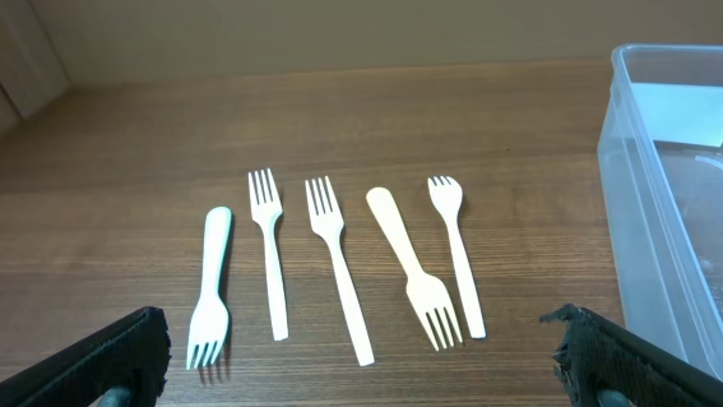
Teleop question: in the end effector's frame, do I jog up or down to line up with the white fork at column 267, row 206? You'd move down.
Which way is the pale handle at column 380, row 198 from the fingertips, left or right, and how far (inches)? Should be 0.4 inches right.
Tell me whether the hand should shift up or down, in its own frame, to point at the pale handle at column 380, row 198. Shift down.
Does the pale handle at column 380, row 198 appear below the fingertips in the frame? No.
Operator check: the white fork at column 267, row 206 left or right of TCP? Left, no doubt.
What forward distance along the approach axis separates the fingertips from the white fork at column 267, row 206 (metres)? I'd say 0.256 metres.
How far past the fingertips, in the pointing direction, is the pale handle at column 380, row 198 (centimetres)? Something like 25.5 centimetres.
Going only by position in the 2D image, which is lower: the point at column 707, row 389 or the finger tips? The point at column 707, row 389 is lower in the 2D image.
